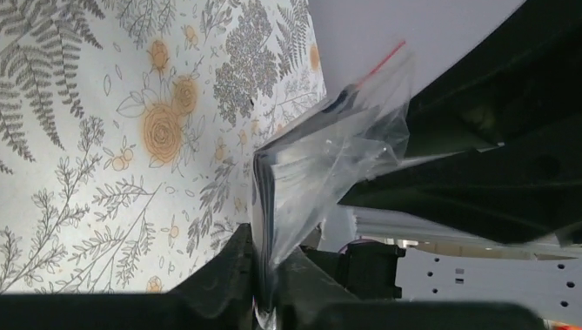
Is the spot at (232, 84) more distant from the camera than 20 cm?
yes
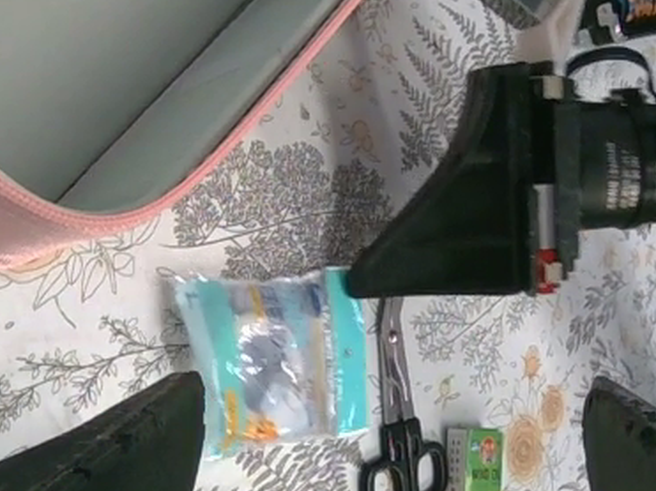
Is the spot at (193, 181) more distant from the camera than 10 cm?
yes
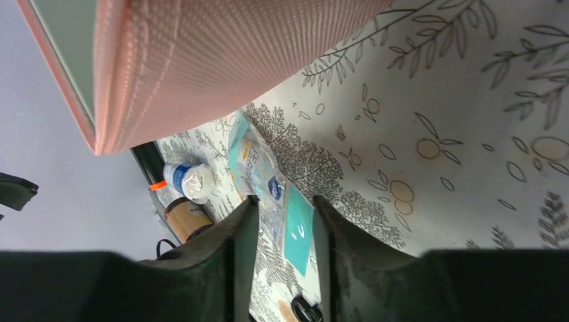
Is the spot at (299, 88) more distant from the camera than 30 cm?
no
